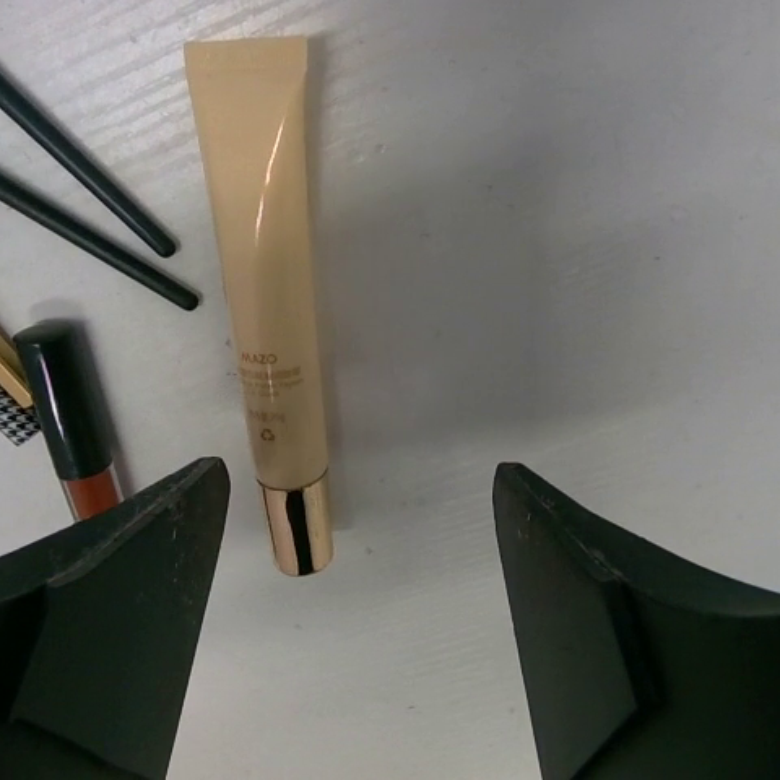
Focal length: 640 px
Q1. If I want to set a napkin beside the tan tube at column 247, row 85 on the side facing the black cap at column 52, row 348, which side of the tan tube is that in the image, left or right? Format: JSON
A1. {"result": "left"}

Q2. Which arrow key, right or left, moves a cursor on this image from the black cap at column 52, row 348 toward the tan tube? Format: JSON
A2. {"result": "right"}

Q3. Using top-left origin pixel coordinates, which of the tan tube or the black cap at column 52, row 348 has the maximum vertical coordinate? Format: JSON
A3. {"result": "the black cap"}

